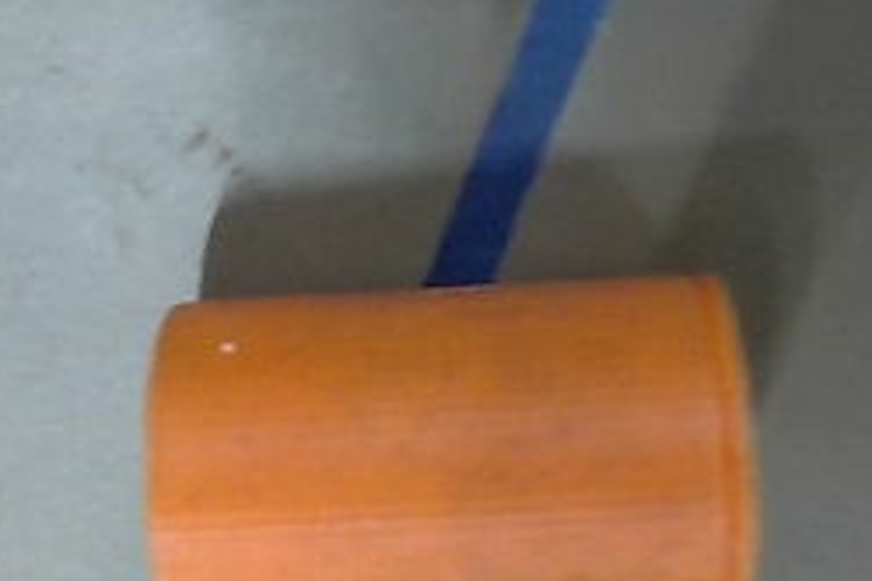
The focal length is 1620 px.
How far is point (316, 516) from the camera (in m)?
0.218
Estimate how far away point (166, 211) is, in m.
0.246
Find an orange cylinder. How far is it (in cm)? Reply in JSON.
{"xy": [492, 446], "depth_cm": 21.8}
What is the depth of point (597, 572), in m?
0.221
